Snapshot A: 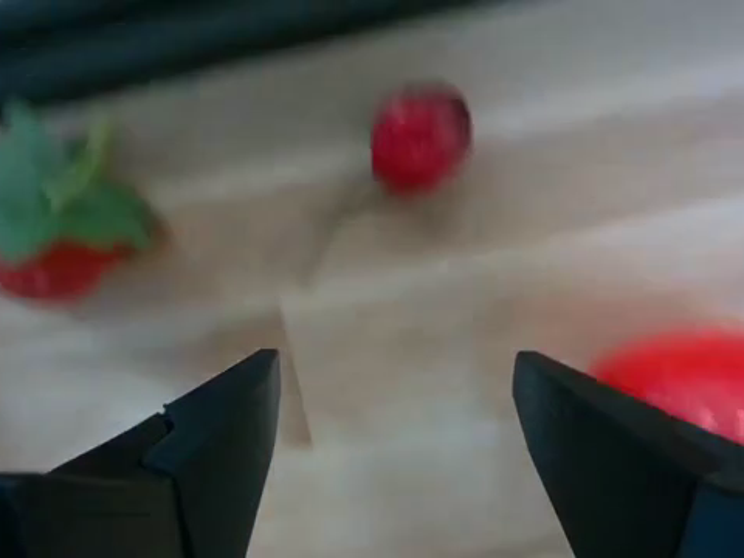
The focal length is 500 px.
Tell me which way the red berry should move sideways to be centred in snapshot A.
right
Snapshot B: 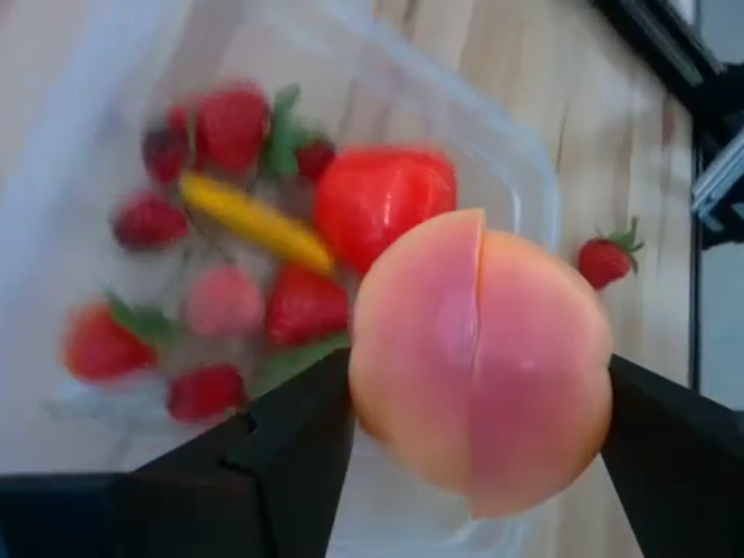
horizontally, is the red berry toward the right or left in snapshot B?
left
